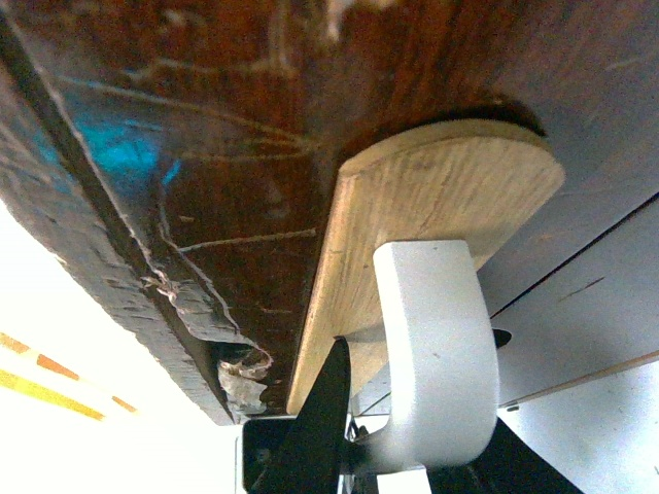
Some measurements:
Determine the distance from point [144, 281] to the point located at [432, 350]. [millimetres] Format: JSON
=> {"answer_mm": 54}
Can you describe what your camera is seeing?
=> A white and black gripper is close to a light wooden piece with a rounded end, which lies against a dark, scratched brown surface with worn edges.
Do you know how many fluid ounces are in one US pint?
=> 16 fluid ounces
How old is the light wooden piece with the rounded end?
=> I can't tell its age from the photo.
